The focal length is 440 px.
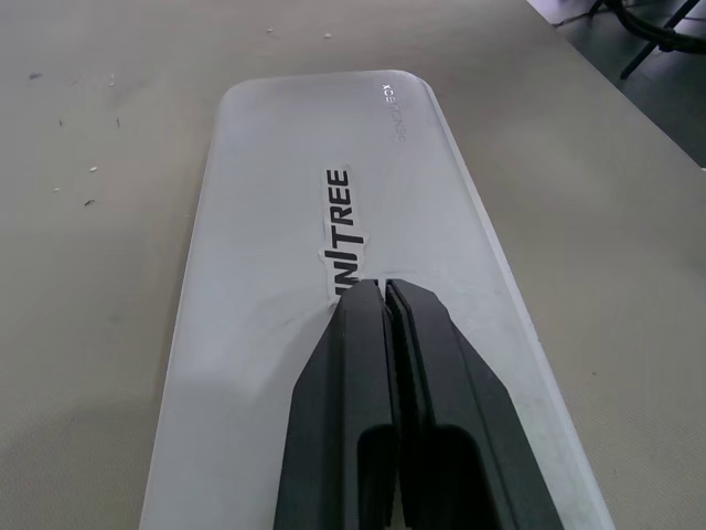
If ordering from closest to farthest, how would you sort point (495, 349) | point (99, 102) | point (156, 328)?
point (495, 349), point (156, 328), point (99, 102)

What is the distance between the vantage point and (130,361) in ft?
0.399

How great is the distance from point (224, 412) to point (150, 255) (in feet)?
0.255

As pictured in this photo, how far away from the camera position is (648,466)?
10.1 centimetres

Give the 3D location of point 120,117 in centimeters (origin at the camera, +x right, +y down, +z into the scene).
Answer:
(-10.6, -7.0, 19.8)

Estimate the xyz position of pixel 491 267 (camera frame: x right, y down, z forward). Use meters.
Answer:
(0.035, 0.000, 0.108)

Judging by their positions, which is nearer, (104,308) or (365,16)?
(104,308)

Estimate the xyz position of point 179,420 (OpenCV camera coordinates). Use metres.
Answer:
(-0.035, 0.031, 0.088)

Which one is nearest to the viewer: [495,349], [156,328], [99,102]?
[495,349]

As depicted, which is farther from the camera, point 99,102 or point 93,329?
point 99,102

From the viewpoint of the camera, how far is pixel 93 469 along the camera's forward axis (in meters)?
0.103

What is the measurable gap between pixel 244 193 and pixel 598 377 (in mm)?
110

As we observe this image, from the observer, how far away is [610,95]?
0.655 ft

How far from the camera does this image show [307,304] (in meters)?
0.104

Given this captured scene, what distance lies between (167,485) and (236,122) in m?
0.116

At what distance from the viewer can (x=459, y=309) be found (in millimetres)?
100

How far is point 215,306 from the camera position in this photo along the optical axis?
0.103 metres

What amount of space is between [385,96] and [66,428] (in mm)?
141

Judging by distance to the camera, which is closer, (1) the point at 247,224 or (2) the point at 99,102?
(1) the point at 247,224

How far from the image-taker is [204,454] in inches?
3.30

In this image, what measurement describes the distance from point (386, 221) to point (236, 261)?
41 millimetres

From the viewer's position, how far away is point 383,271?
0.358 ft

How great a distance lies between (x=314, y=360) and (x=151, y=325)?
7.8cm
